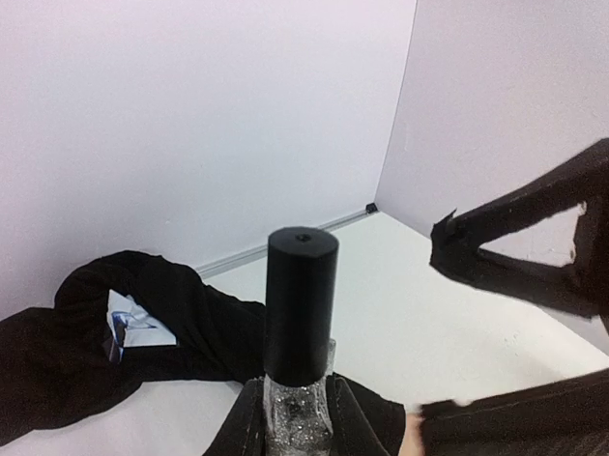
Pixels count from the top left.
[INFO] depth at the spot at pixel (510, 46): 49 cm.
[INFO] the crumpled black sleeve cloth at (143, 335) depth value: 35 cm.
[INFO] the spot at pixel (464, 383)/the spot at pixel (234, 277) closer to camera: The spot at pixel (464, 383).
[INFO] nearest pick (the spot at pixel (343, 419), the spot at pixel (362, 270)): The spot at pixel (343, 419).
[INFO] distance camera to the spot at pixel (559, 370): 40 cm.
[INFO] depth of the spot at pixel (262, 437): 7 cm.
